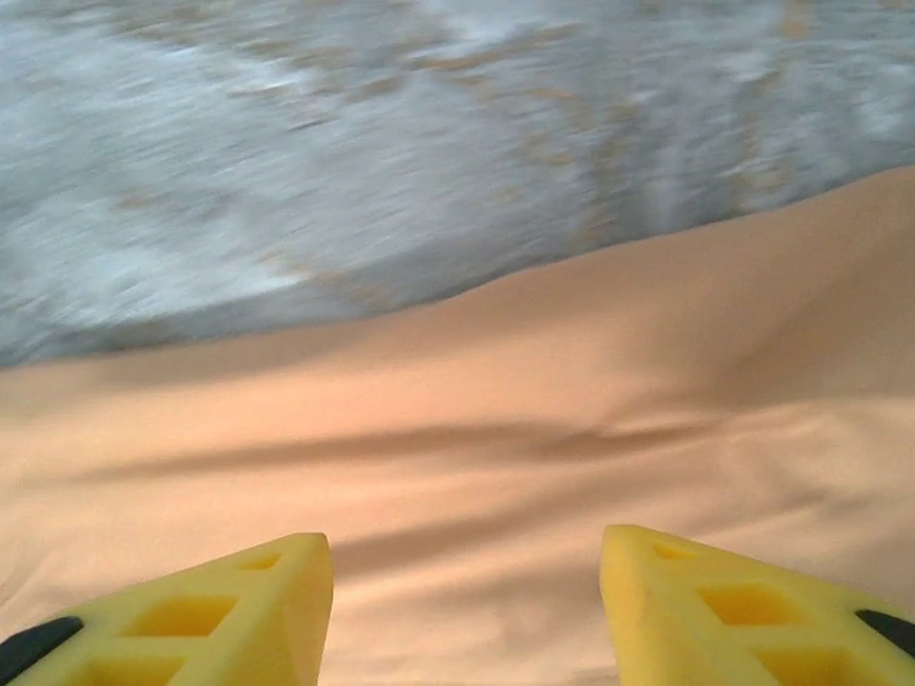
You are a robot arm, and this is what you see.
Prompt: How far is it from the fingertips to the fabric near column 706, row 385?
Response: 2.6 inches

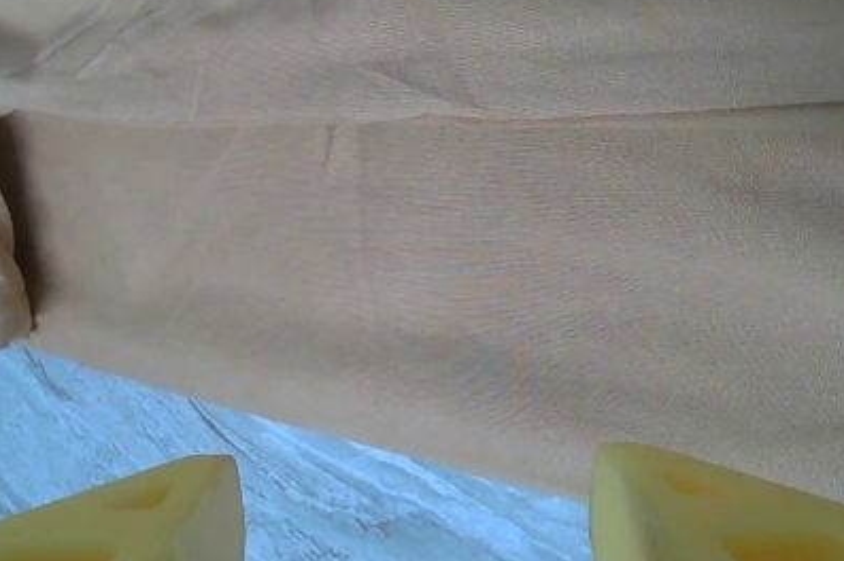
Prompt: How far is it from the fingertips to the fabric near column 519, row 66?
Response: 3.3 inches

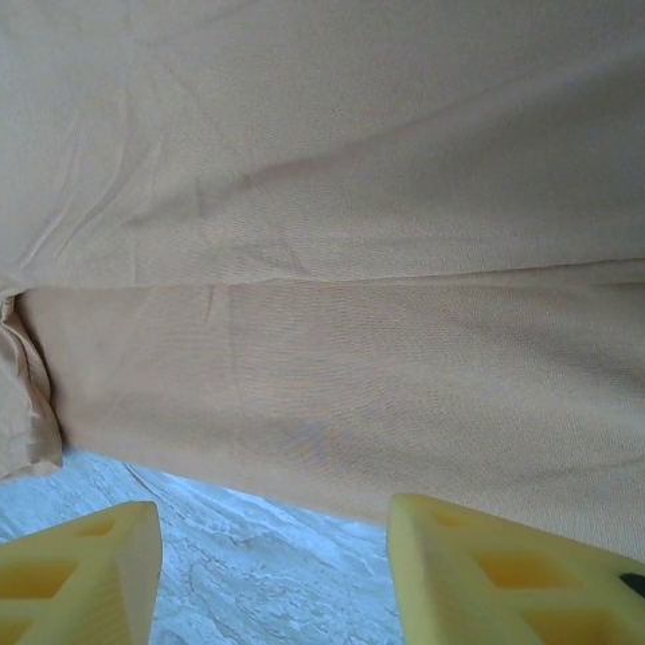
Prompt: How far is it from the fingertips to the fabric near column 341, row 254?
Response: 3.2 inches

